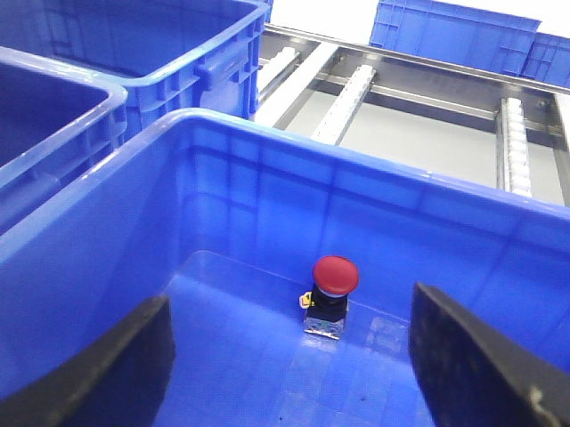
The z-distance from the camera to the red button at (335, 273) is 34.8 centimetres.
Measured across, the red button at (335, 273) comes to 3.6 centimetres.
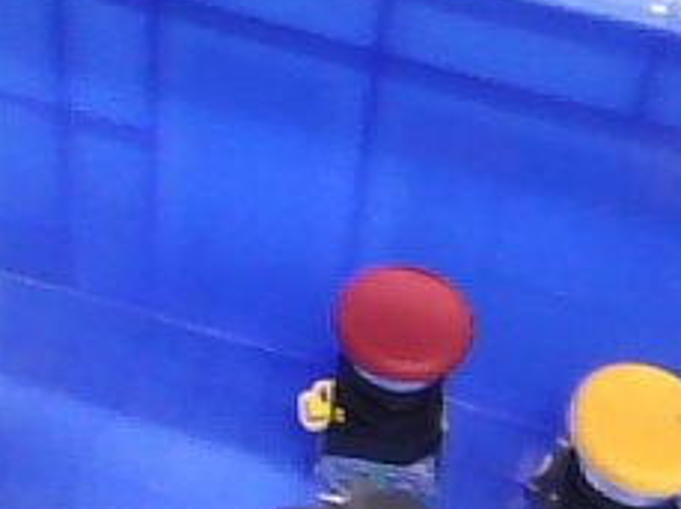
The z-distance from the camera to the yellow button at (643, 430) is 36.1 centimetres.
